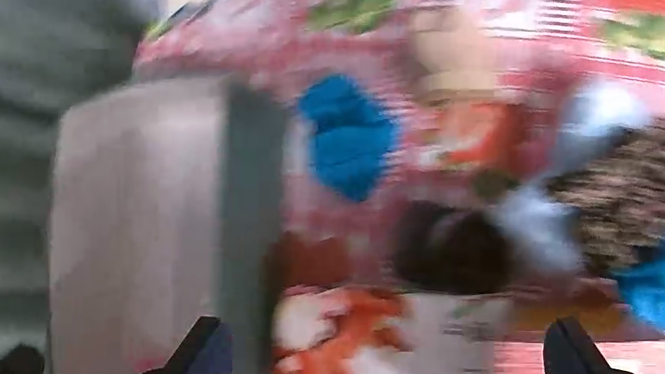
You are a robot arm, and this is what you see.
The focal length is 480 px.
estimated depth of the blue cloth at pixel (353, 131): 318 mm
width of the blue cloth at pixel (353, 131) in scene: 82 mm
